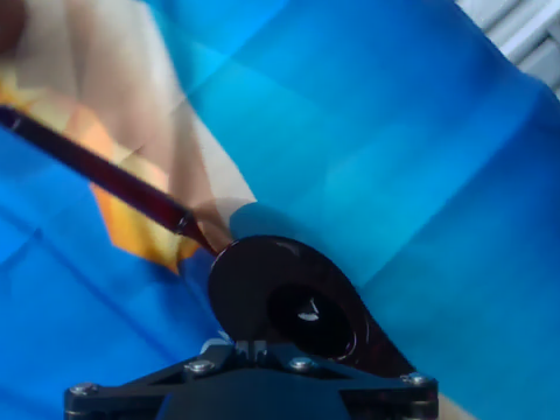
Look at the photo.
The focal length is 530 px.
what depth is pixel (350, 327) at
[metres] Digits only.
0.317
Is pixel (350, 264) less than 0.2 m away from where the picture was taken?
no
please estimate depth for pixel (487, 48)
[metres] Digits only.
0.466
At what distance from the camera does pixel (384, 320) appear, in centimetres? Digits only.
45.4
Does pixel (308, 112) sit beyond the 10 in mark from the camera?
yes
